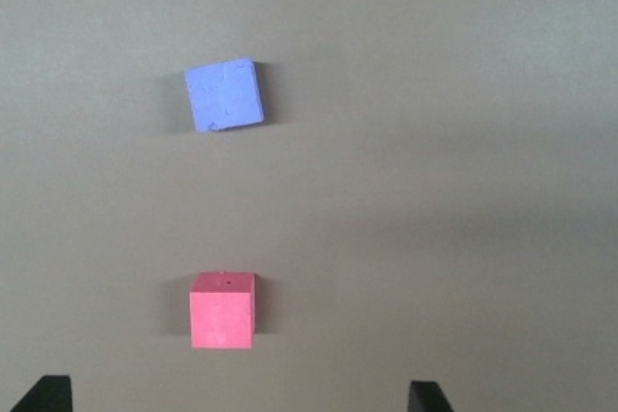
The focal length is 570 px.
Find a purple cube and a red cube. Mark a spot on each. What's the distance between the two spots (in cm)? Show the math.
Purple cube: pixel (227, 96), depth ≈ 52.3 cm
Red cube: pixel (224, 311), depth ≈ 56.2 cm
Gap in the image plane ≈ 20.5 cm
Depth gap = 56.2 - 52.3 = 3.9 cm
Straight-line distance = √(gap in the image plane² + depth gap²) = √(20.5² + 3.9²) = 20.9 cm
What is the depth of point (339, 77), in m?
0.575
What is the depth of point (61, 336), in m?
0.633
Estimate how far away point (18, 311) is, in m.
0.628
